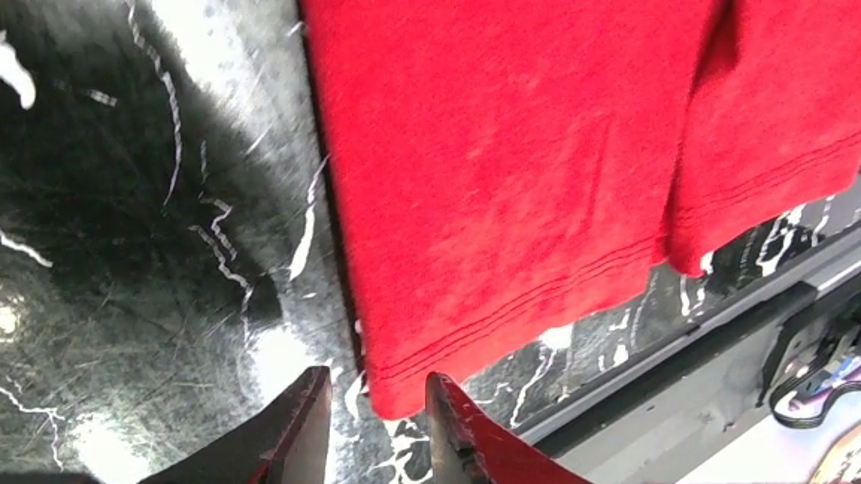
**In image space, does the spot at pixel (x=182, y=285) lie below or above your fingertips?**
Above.

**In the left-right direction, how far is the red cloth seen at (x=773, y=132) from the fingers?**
Right 14.5 cm.

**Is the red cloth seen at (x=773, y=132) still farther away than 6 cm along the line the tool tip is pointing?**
Yes.

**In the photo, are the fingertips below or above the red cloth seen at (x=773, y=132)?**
Below.

